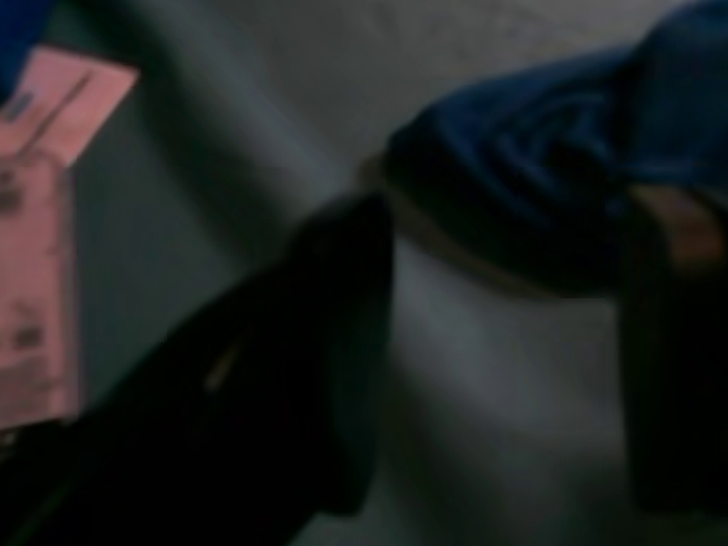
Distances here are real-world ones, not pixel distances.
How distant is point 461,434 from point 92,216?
0.166 m

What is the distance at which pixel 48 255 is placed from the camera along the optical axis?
286 mm

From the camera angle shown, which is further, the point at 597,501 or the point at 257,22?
the point at 257,22

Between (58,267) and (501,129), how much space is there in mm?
170

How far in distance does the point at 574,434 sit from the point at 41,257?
19.2 centimetres

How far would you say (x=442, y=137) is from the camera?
30.7 centimetres

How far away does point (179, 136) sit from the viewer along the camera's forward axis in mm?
335

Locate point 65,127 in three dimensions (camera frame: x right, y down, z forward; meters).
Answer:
(-0.117, -0.058, 0.342)

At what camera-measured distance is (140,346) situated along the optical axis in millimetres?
277

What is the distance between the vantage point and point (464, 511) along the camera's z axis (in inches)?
9.02

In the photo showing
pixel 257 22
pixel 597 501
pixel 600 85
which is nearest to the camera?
pixel 597 501

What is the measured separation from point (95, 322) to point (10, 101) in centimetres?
12.1

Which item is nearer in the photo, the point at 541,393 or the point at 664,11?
the point at 541,393

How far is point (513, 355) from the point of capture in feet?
0.856

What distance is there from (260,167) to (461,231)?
0.087 m

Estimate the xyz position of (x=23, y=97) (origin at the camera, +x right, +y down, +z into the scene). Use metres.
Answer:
(-0.136, -0.072, 0.352)

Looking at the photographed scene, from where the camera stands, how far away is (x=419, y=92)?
0.346m

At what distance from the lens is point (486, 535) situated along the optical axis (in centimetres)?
22.4

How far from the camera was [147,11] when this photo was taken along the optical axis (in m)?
0.384

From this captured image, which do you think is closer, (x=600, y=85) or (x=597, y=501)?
(x=597, y=501)

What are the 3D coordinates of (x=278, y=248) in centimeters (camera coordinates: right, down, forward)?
(-3.0, -0.9, 29.6)

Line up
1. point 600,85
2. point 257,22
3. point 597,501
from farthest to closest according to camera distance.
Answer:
point 257,22 → point 600,85 → point 597,501

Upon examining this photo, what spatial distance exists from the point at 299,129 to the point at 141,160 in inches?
2.48
